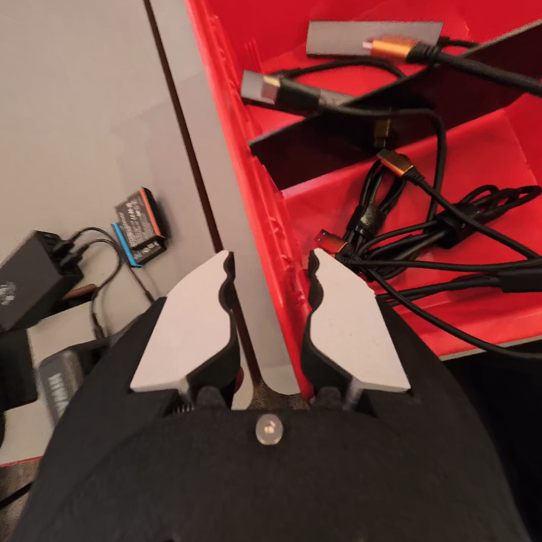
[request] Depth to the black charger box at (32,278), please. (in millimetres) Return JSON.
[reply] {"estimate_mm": 254}
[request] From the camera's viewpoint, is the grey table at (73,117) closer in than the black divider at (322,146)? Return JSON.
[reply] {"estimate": false}
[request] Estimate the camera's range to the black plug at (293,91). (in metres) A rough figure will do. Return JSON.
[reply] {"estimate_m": 0.11}
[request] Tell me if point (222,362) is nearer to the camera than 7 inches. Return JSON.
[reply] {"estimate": true}
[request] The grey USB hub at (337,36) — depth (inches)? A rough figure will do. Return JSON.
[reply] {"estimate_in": 8}
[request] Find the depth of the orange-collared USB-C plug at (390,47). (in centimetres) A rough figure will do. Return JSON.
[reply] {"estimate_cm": 12}
